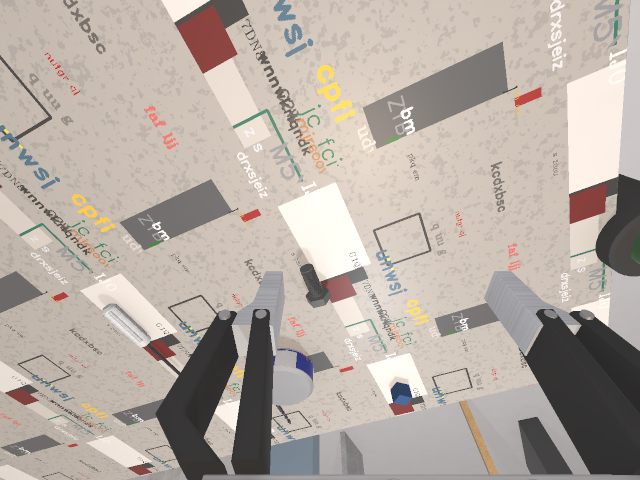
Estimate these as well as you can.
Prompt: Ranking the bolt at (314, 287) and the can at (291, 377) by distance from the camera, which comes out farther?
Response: the can

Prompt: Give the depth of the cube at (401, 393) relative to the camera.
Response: ~42.3 cm

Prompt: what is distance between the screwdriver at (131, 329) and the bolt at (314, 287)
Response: ~24.1 cm

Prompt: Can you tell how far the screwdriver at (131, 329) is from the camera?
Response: ~36.4 cm

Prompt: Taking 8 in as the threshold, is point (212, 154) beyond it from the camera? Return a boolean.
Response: true

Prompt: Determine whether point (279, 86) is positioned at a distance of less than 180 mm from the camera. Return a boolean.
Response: false

